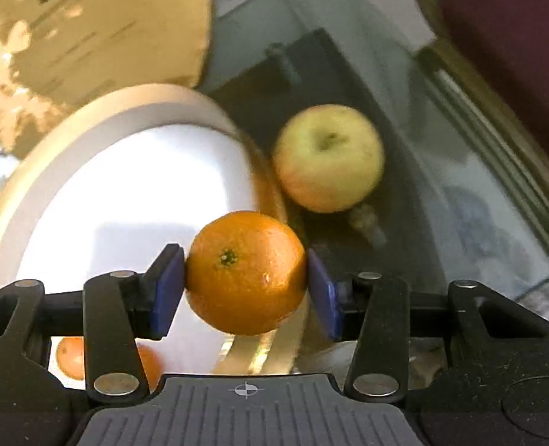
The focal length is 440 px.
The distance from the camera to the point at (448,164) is 14.0 in.
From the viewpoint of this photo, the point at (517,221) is 12.2 in away.
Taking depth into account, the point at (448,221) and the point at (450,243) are 0.8 in apart.
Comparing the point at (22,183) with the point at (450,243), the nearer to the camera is the point at (450,243).
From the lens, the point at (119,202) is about 17.1 in away.
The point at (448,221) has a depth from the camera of 13.0 in.
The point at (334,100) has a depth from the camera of 17.4 in.
